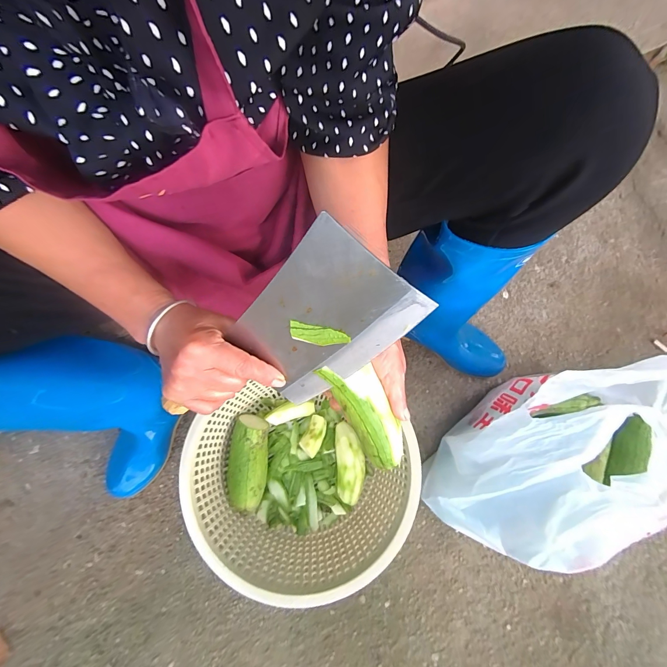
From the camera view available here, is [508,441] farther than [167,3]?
Yes

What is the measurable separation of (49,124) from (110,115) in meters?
0.035

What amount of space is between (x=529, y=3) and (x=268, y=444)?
1024 millimetres

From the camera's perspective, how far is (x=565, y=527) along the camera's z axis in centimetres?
37.5

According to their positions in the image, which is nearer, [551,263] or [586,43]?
[586,43]

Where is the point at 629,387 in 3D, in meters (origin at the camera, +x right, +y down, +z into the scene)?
(0.427, 0.078, 0.472)

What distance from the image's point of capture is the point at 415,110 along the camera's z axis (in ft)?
0.960

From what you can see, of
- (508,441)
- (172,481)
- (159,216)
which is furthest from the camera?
(172,481)

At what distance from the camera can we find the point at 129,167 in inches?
8.60

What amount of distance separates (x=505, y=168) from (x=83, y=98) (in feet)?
0.936

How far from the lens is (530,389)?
47.6 centimetres

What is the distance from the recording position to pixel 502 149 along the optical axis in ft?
0.860

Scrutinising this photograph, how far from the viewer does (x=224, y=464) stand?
1.720 feet

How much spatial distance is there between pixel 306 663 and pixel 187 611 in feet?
0.659

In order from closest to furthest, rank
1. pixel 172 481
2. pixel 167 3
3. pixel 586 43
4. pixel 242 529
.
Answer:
pixel 167 3
pixel 586 43
pixel 242 529
pixel 172 481

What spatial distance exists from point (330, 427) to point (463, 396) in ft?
0.811

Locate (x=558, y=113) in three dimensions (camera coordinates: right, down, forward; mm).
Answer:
(161, -157, 234)

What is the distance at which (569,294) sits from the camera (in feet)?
2.152

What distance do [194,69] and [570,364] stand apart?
716 millimetres

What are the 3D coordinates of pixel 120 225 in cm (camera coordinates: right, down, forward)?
(-19.5, -9.9, 30.0)

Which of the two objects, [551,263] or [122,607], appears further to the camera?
[551,263]

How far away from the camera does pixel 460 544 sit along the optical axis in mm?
545

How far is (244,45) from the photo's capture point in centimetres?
17.3
